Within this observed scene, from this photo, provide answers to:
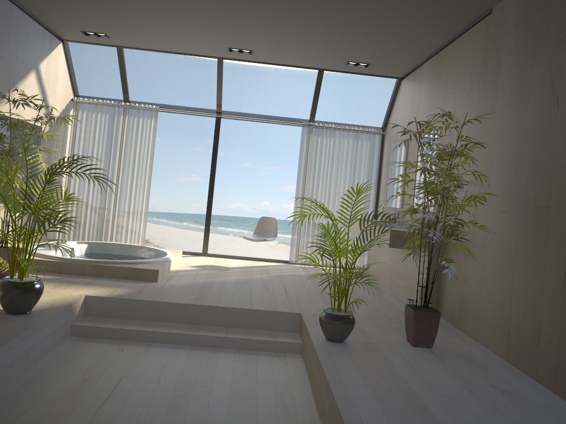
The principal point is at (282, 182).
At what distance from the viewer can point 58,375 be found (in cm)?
307

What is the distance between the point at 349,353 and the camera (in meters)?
3.25

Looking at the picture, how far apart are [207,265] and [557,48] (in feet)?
15.1

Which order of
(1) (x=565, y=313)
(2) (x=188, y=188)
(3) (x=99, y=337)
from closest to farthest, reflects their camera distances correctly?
(1) (x=565, y=313) < (3) (x=99, y=337) < (2) (x=188, y=188)

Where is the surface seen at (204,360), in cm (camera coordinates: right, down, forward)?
(-58, 131, 360)

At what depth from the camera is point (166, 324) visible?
408 cm

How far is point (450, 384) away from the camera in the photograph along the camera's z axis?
284 centimetres

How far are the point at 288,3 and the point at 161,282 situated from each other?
2981 mm

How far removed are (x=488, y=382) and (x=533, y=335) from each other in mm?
476

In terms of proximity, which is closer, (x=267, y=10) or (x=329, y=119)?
(x=267, y=10)

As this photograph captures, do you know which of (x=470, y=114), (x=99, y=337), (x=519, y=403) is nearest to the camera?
(x=519, y=403)

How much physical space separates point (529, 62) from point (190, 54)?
4341mm

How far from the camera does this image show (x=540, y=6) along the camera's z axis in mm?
3421

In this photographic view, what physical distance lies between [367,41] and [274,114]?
40.4 feet

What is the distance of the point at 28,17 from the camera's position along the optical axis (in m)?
5.47

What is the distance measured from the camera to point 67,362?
3.29 meters

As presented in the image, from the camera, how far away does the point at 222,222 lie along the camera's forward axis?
1736cm

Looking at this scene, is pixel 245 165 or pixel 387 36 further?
pixel 245 165

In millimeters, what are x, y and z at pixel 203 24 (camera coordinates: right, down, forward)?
(-857, -1711, 5289)

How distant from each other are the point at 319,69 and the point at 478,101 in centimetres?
278

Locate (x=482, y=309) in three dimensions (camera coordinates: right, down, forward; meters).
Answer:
(1.56, 0.99, 3.82)

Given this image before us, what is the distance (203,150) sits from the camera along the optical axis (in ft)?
56.7

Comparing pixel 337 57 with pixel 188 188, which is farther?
pixel 188 188
